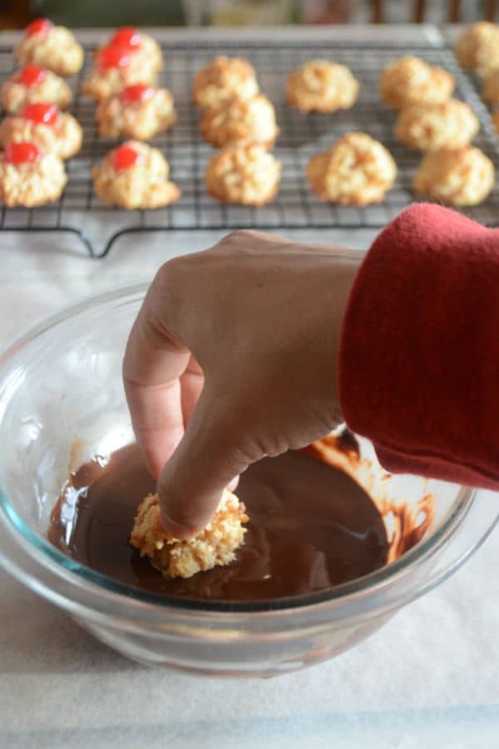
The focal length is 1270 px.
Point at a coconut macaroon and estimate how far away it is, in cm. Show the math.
Position in the image: (194, 547)
Edge pixels: (131, 545), (245, 531)
Size in the image = sqrt((245 - 131)^2 + (545 - 531)^2) = 115 px
Real size ≈ 4.1 cm
Depth = focal length * real size / size in the image = 1270 * 4.1 / 115 = 45.3 cm
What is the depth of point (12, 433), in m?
0.473
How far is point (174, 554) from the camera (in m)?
0.449
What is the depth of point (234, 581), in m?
0.450
